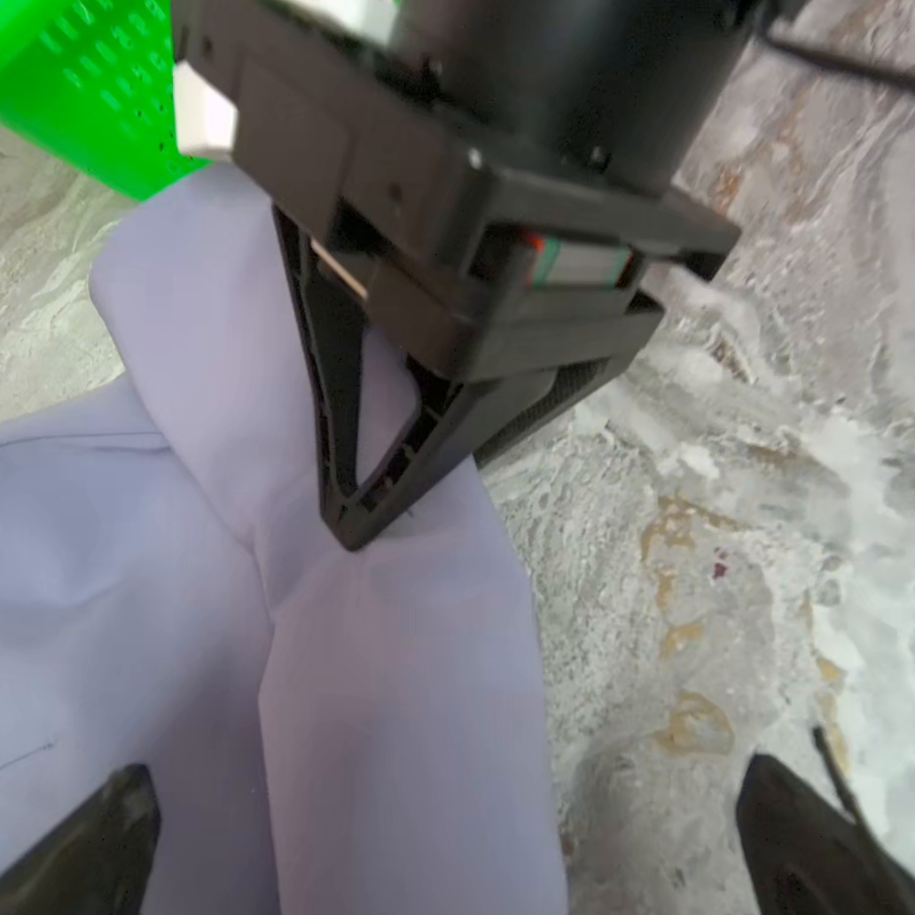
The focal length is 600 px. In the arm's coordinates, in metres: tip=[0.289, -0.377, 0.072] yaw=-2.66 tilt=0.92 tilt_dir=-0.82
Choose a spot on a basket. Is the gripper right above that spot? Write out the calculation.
Basket: pixel (16, 20)
Spot straight below the gripper: (534, 763)
Offset right in the picture: about -0.123 m
Offset up in the picture: about 0.188 m
Picture right, in the arm's axes = (cos(yaw), sin(yaw)) = (cos(-2.66), sin(-2.66)) = (-0.886, -0.463)
Picture up, in the arm's axes = (-sin(yaw), cos(yaw)) = (0.463, -0.886)
Move = offset right * picture right + offset up * picture up = -0.123 * (-0.886, -0.463) + 0.188 * (0.463, -0.886) = (0.196, -0.110) m
Goal = tip + move = (0.289, -0.377) + (0.196, -0.110) = (0.485, -0.487) m
Distance to move = sqrt(0.196^2 + (-0.110)^2) = 0.225 m
Lined up (within 0.02 m)? 0.225 >= 0.02, so no
